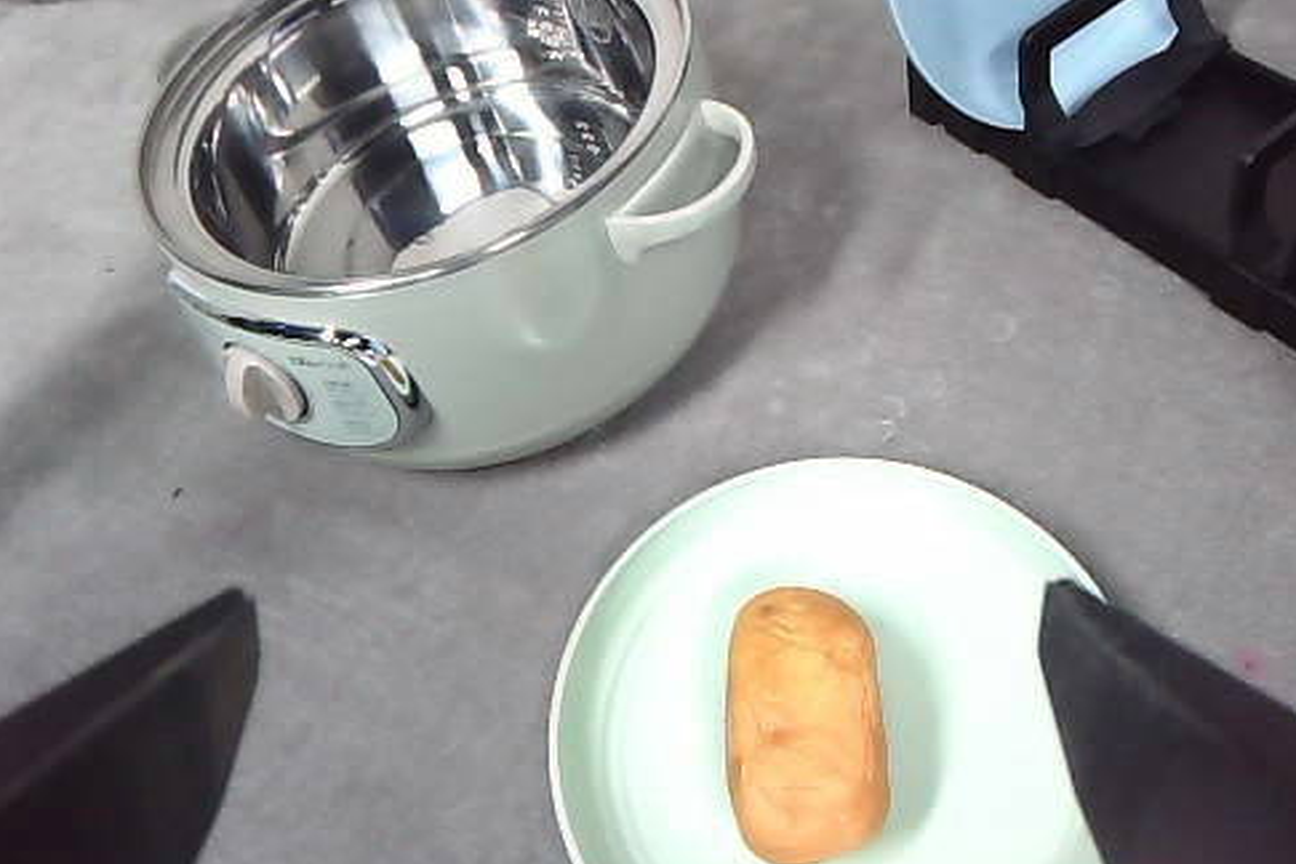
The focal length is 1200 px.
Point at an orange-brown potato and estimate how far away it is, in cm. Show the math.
Pixel: (806, 745)
Edges: (795, 586), (814, 863)
Span in the image = √((814 - 795)² + (863 - 586)²) = 278 px
Actual span ≈ 8.7 cm
Depth = focal length × actual span / span in the image = 1200 × 8.7 / 278 = 37.6 cm
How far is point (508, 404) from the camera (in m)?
0.474
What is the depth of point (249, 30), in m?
0.556
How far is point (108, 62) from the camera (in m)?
0.815
